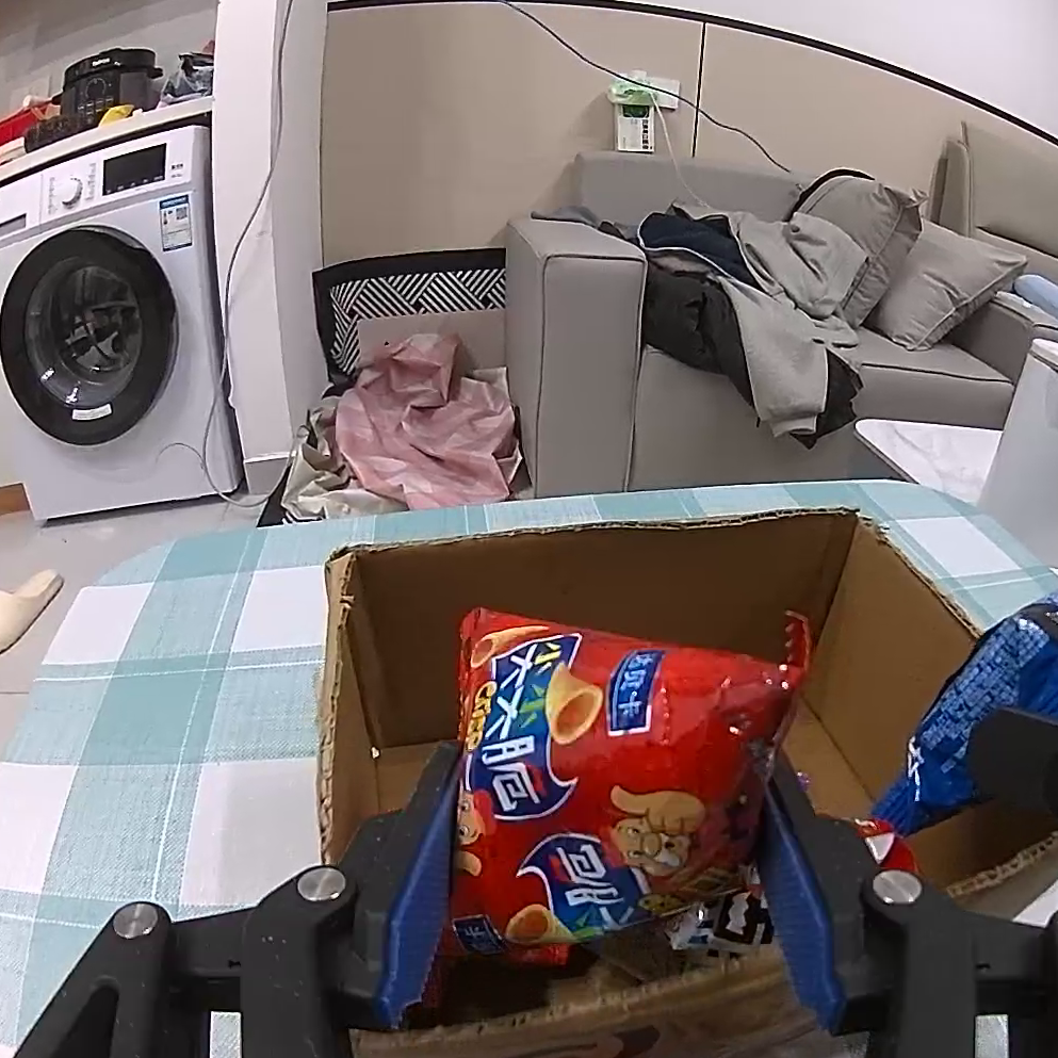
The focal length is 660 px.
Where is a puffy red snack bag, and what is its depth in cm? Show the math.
Pixel: (618, 785)
Edges: (462, 776), (759, 793)
Apparent size = √((759 - 462)² + (793 - 776)²) = 297 px
Physical size ≈ 4.6 cm
Depth = focal length × physical size / apparent size = 660 × 4.6 / 297 = 10.2 cm
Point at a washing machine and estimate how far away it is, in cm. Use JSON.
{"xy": [96, 327], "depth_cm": 124.5}
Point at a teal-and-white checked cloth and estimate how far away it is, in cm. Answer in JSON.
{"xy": [128, 732], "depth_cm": 29.8}
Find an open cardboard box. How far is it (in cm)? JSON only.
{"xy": [895, 604], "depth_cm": 26.7}
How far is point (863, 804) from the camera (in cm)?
28.7
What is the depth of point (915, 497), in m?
0.623
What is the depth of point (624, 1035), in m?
0.122
